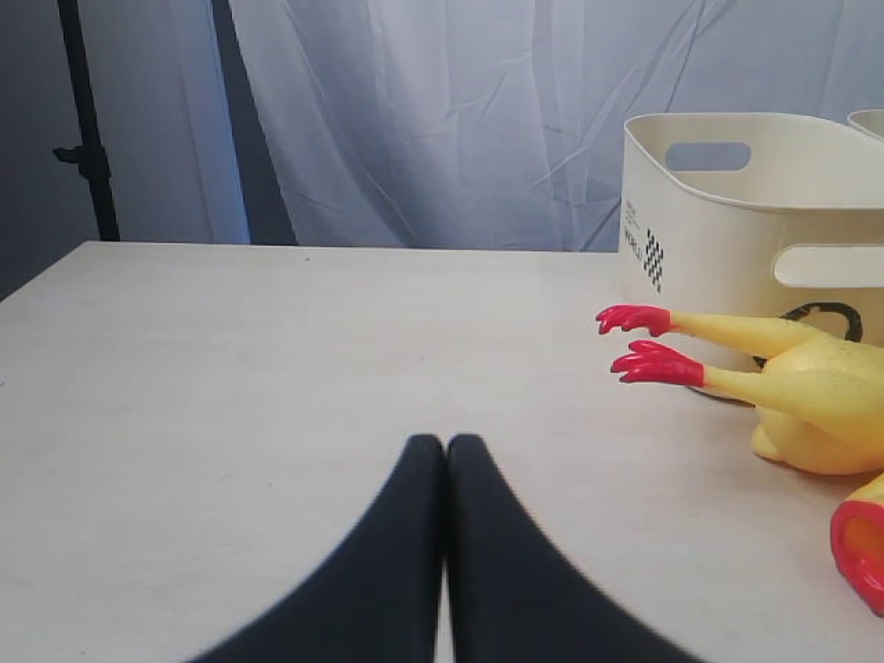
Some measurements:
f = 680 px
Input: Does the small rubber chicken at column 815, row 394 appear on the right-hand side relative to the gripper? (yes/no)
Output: Yes
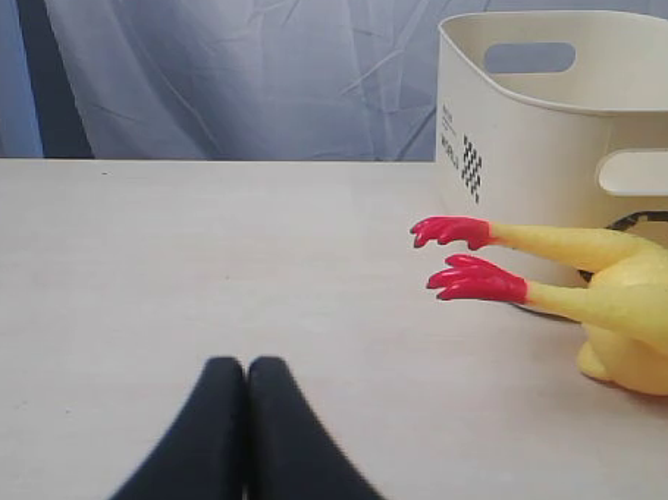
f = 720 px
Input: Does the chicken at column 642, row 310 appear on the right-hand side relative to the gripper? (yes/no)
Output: Yes
